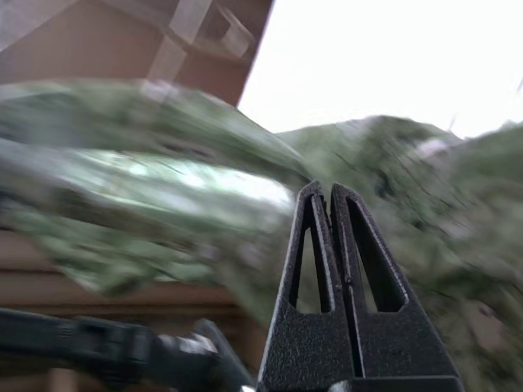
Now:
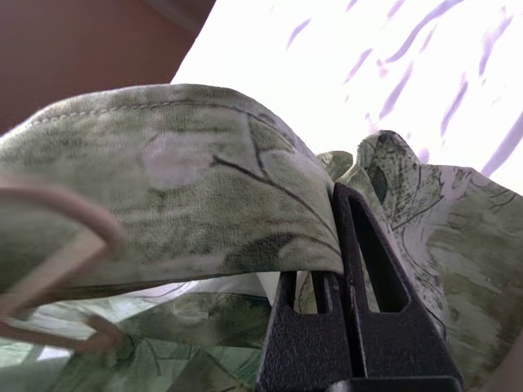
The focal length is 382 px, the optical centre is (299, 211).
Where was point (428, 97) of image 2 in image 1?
[448, 49]
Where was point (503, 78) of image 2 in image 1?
[505, 19]
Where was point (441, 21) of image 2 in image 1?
out of view
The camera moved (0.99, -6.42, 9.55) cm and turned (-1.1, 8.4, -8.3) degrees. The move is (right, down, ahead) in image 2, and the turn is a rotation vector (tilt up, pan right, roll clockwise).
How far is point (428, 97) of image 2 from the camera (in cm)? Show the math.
In image 1: (448, 49)
Lens distortion: small
Corrected for the turn = (448, 49) rotated by (1.1, -8.4, 8.3) degrees = (409, 67)
Disparity in y = 67 - 97 = -30 px
Pixels from centre = 67 - 211 = -144 px
Depth = (focal length · move down - pixels from centre · move ahead) / disparity = (382 · (-6.42) - (-144) · 9.55) / (-30) = (-2452.44 - (-1375.2)) / (-30) = -1077.24 / (-30) = 35.9 cm
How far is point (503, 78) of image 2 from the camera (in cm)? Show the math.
In image 1: (505, 19)
Lens distortion: small
Corrected for the turn = (505, 19) rotated by (1.1, -8.4, 8.3) degrees = (463, 49)
Disparity in x = 463 - 503 = -40 px
Pixels from centre = 463 - 299 = 164 px
Depth = (focal length · move right - pixels from centre · move ahead) / disparity = (382 · 0.99 - 164 · 9.55) / (-40) = (378.18 - 1566.2) / (-40) = -1188.02 / (-40) = 29.7 cm
